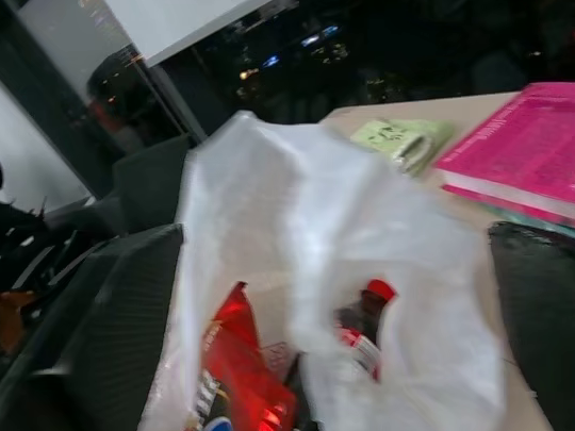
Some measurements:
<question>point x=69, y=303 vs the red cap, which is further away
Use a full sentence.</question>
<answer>Seen from the camera, of point x=69, y=303 and the red cap the further one is the red cap.</answer>
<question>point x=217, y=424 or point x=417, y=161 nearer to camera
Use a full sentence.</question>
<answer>Between point x=217, y=424 and point x=417, y=161, the one that comes first in depth is point x=217, y=424.</answer>
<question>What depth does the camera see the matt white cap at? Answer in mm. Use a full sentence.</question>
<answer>I can't see the matt white cap here.</answer>
